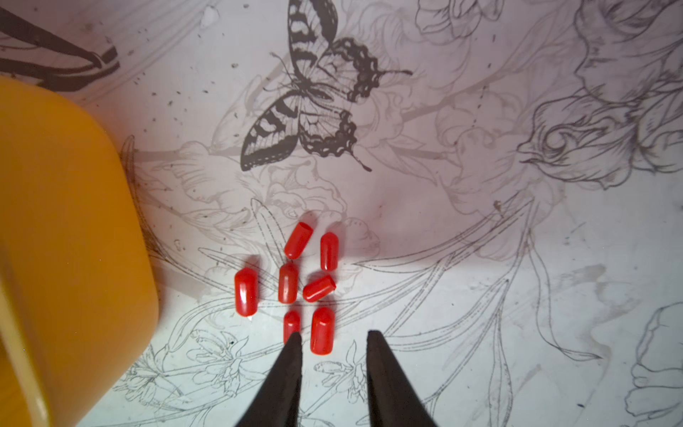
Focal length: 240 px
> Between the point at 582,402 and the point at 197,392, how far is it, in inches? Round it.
They're about 9 in apart.
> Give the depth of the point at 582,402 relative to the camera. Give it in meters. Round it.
Somewhere near 0.14 m.
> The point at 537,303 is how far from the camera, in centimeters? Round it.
The camera is 13 cm from the point at 537,303.
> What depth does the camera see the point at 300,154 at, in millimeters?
Somewhere near 122 mm.
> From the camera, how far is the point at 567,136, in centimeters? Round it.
Close to 11 cm.
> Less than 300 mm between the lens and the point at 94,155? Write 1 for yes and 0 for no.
1
